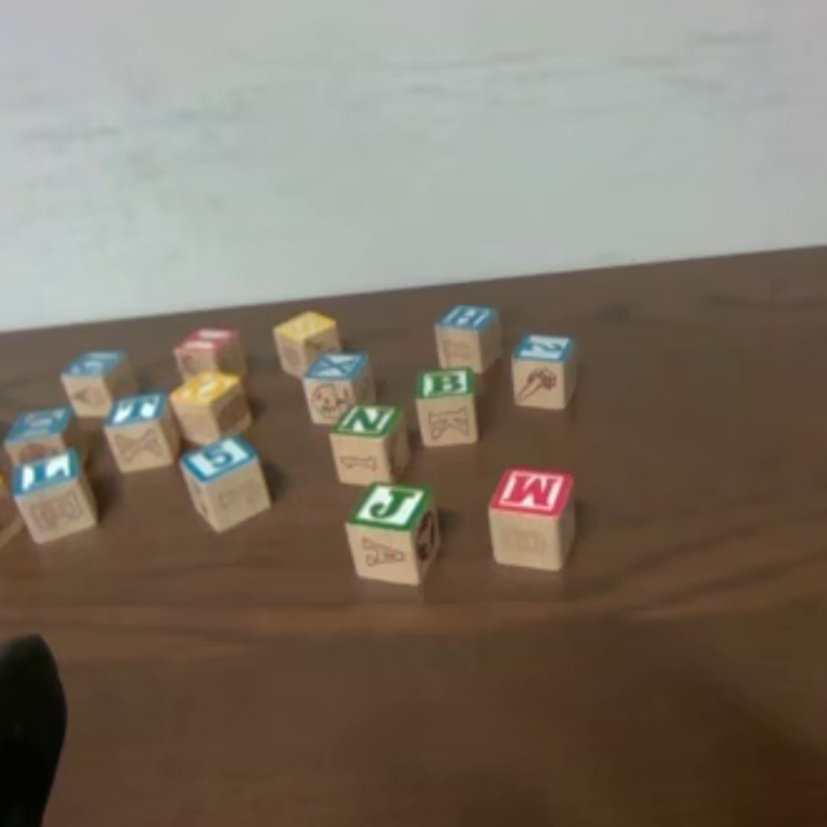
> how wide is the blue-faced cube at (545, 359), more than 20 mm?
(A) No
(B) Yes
B
